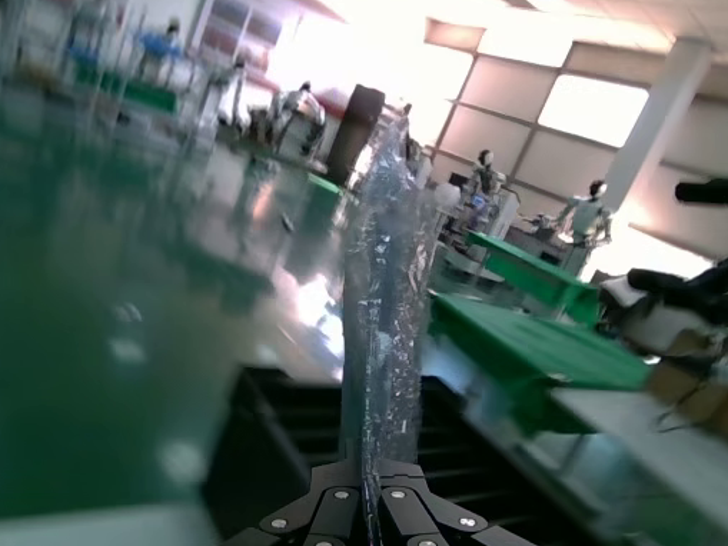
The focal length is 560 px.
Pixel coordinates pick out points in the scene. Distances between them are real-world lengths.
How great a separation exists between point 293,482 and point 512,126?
327.36 inches

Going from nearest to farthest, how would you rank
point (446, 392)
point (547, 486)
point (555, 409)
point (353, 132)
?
point (547, 486)
point (446, 392)
point (555, 409)
point (353, 132)

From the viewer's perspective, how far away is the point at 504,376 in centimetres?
183.4

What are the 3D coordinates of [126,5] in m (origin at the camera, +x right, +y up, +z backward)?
(-2.900, 3.276, -6.573)

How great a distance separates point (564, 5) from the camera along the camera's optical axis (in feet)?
23.063

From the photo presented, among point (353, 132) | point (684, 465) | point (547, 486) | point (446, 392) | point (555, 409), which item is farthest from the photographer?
point (353, 132)

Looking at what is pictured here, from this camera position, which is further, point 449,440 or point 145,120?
point 145,120

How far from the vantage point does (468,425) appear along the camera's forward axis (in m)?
0.741

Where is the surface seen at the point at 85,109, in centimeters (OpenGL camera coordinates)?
(-327.9, 192.3, -636.3)

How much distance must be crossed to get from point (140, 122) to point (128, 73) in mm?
570

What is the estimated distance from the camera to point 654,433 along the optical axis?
1.720 meters

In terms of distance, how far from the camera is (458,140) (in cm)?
844.3

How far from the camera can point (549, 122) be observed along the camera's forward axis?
8.036 m

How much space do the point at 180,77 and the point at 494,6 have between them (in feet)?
15.114

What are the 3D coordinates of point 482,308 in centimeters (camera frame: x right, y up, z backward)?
(45.8, -13.5, -220.2)

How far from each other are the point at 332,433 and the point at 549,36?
855.1cm

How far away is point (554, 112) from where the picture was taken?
8.018m

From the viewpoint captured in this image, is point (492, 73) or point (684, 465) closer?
point (684, 465)

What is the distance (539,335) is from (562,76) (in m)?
6.899

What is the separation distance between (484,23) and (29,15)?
6025 mm

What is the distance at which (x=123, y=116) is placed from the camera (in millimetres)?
6466

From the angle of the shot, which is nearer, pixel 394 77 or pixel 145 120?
pixel 145 120

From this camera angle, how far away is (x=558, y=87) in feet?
26.247
